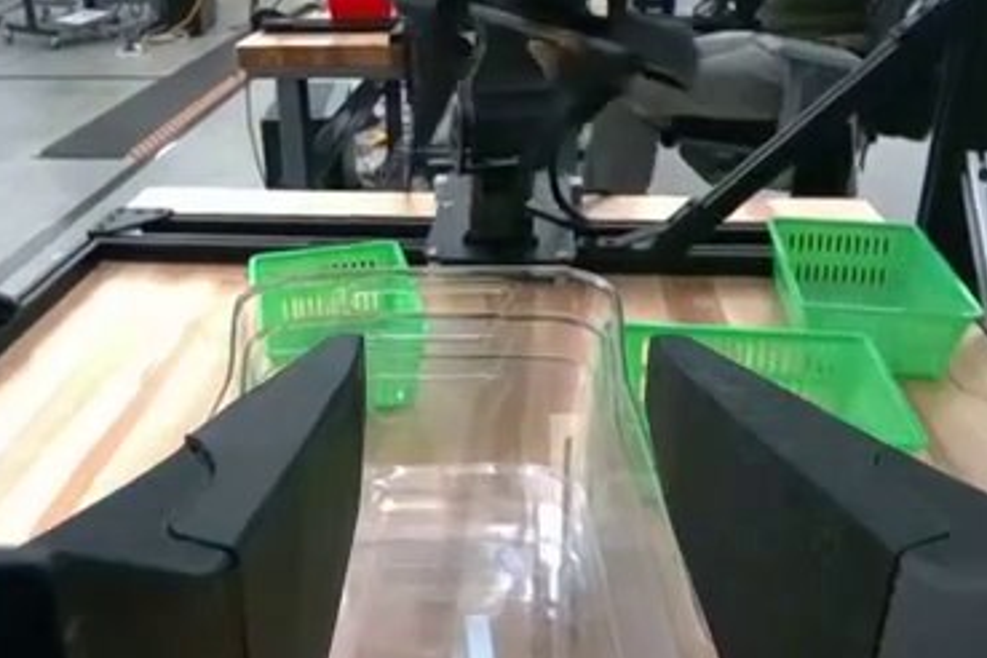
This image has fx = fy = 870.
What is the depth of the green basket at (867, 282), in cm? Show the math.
Physical size: about 16.7 cm
Edge pixels: (770, 234), (967, 330)
Apparent size = sqrt((967 - 770)^2 + (330 - 234)^2) = 219 px
Distance = focal length * physical size / apparent size = 870 * 16.7 / 219 = 66.3 cm
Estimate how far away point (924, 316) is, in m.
0.563
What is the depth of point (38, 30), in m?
5.516
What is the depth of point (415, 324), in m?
0.590
